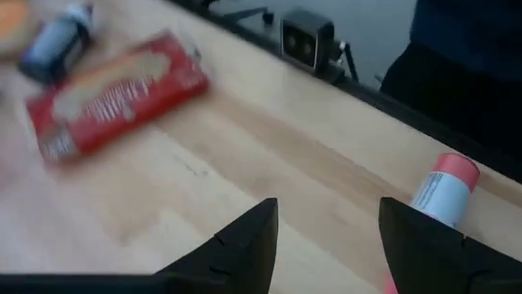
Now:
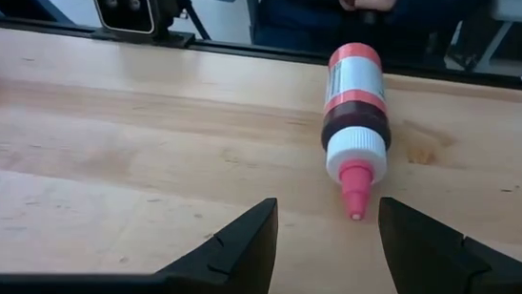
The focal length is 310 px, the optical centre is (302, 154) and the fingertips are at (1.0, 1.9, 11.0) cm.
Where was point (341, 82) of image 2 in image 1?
[431, 199]
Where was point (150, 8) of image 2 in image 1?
[316, 54]
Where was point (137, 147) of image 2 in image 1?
[280, 178]
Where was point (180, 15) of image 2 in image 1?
[337, 60]
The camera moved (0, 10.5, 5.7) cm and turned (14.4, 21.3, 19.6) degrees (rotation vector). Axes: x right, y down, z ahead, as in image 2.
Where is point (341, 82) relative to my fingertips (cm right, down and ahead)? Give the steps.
Same point in image 1: (431, 199)
Lens distortion: small
With the camera's turn undone = (431, 199) rotated by (-14.4, -21.3, -19.6) degrees = (334, 248)
Disparity in y = 248 − 82 = 166 px
Pixels from centre = 248 − 154 = 94 px
Depth = (focal length × move down − pixels from centre × move ahead) ÷ disparity = (310 × 10.5 − 94 × 5.7) ÷ 166 = (3255 − 535.8) ÷ 166 = 2719.2 ÷ 166 = 16.4 cm
Right of the camera = (x − centre x) × depth ÷ focal length = (341 − 302) × 16.4 ÷ 310 = 2.1 cm
Down from the camera = (y − centre y) × depth ÷ focal length = (82 − 154) × 16.4 ÷ 310 = -3.8 cm
From the fingertips = (right, down, depth) − fingertips = (2.1, -3.8, 16.4) − (1.0, 1.9, 11.0) = (1.1, -5.7, 5.4) cm
Between the fingers? no
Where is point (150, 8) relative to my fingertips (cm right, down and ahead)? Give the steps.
Same point in image 1: (316, 54)
Lens distortion: small
With the camera's turn undone = (316, 54) rotated by (-14.4, -21.3, -19.6) degrees = (178, 152)
Disparity in y = 152 − 8 = 144 px
Pixels from centre = 152 − 154 = -2 px
Depth = (focal length × move down − pixels from centre × move ahead) ÷ disparity = (310 × 10.5 − (-2) × 5.7) ÷ 144 = (3255 − (-11.4)) ÷ 144 = 3266.4 ÷ 144 = 22.7 cm
Right of the camera ≈ -11.3 cm
Down from the camera ≈ -10.9 cm
From the fingertips = (right, down, depth) − fingertips = (-11.3, -10.9, 22.7) − (1.0, 1.9, 11.0) = (-12.3, -12.8, 11.7) cm
Between the fingers? no
